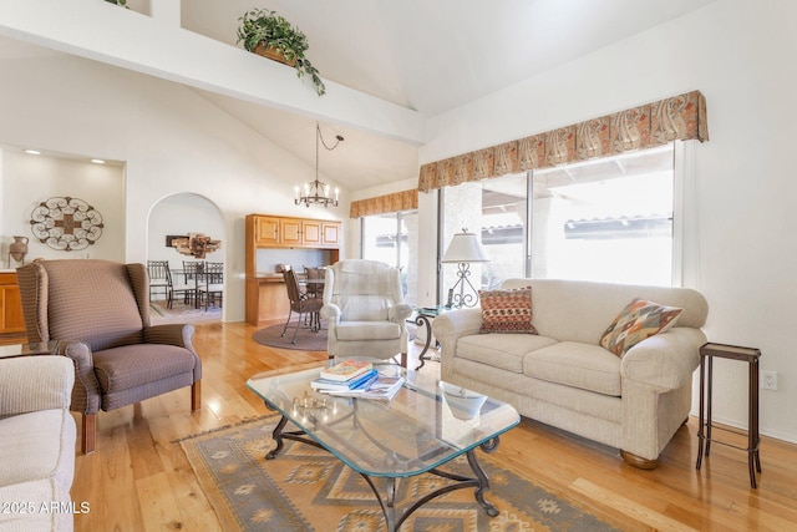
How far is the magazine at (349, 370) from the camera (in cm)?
199.3
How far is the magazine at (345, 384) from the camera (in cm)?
190.5
